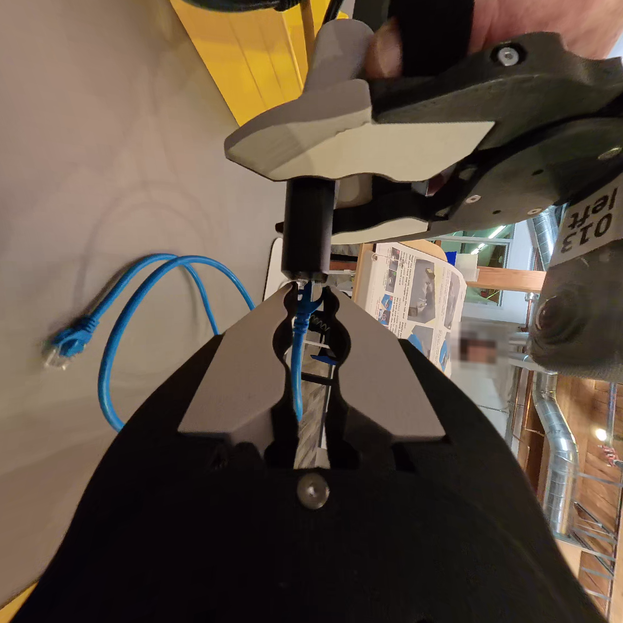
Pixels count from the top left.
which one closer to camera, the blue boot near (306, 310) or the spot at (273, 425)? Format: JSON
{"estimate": "spot at (273, 425)"}
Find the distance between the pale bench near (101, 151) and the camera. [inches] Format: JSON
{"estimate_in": 7.4}
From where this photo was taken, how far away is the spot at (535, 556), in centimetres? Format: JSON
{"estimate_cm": 4.5}
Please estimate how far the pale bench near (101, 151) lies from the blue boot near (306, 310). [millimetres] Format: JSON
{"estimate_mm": 194}
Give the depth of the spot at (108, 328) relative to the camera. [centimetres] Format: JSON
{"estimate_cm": 21.0}
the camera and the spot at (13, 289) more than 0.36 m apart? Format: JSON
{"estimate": false}
